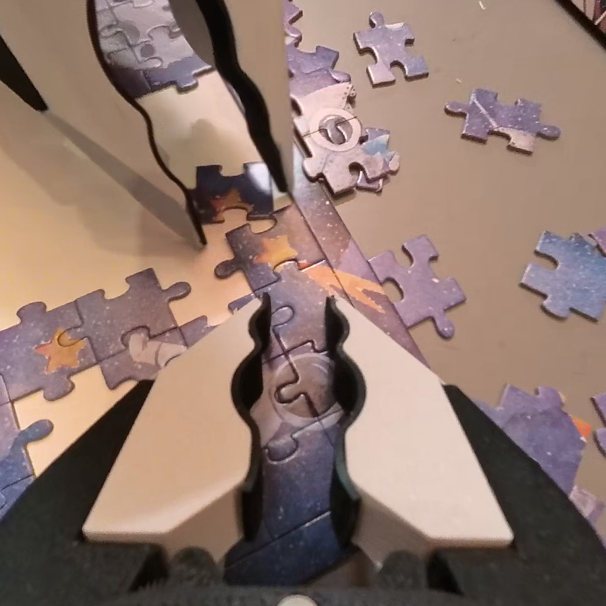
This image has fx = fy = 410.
foreground pick, the surface at (572, 560) vs the surface at (500, 22) = the surface at (572, 560)
more remote of the surface at (333, 55) and the surface at (376, 214) = the surface at (333, 55)
the surface at (185, 485) ↔ the surface at (572, 560) distance = 61 mm
the surface at (210, 174) z distance from camera = 181 mm
the surface at (185, 485) range from camera = 68 mm
distance camera to the surface at (487, 371) = 153 mm
spatial distance the surface at (210, 174) to the surface at (333, 55) = 85 mm
